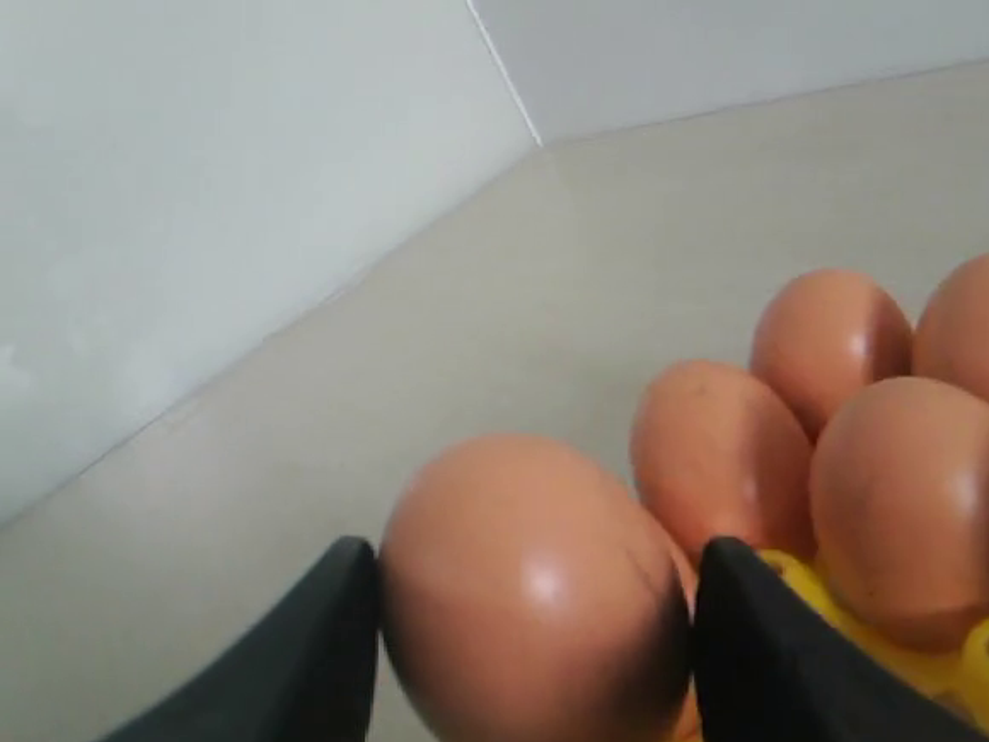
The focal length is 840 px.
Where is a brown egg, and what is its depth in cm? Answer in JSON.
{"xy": [536, 621], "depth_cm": 9.4}
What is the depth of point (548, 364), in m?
0.426
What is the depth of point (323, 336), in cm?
66.2
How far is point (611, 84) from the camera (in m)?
0.720
